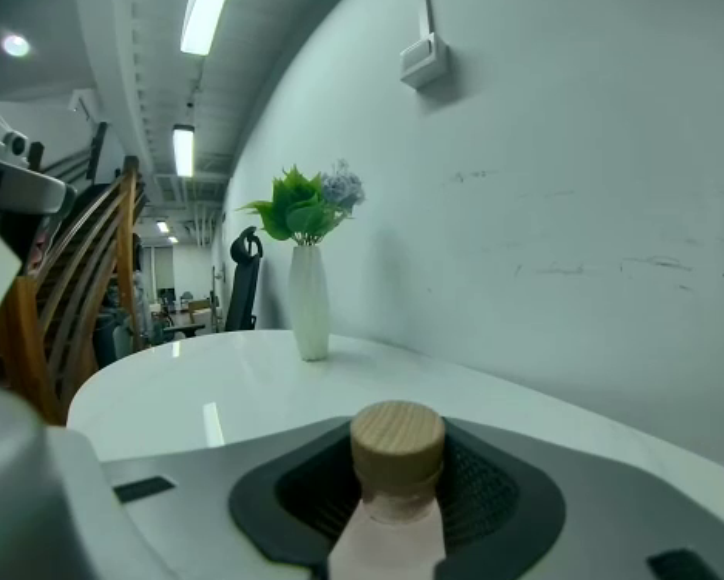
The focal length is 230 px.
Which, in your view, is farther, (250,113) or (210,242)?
(210,242)

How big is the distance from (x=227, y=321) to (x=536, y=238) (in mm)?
1594

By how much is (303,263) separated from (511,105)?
0.435m

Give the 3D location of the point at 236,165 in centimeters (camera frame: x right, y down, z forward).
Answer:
(-162.4, -157.2, 272.7)

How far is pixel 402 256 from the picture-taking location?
465 mm

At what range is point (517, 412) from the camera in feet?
0.691

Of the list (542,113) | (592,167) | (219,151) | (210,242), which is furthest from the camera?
(210,242)

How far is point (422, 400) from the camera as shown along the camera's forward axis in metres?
0.272

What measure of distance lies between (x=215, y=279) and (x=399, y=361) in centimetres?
550.7

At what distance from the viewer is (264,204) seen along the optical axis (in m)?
0.409

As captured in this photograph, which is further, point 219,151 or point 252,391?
point 219,151

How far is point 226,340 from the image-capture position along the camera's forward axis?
63.2 centimetres

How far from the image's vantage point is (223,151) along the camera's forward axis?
10.661 ft

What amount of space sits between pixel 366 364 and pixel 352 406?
0.138 m

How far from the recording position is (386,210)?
0.497m

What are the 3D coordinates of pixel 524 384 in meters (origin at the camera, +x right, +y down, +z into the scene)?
(0.233, 0.138, 0.270)

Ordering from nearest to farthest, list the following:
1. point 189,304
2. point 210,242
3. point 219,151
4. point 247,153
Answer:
point 247,153, point 219,151, point 210,242, point 189,304

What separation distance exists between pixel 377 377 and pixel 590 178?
41.4cm

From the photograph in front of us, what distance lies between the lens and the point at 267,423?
24.6 centimetres

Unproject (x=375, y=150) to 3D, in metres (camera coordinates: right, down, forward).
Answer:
(0.024, -0.333, 0.518)

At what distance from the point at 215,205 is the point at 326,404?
5654 millimetres

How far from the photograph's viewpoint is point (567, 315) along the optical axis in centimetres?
22.4

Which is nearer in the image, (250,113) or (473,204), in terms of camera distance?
(473,204)
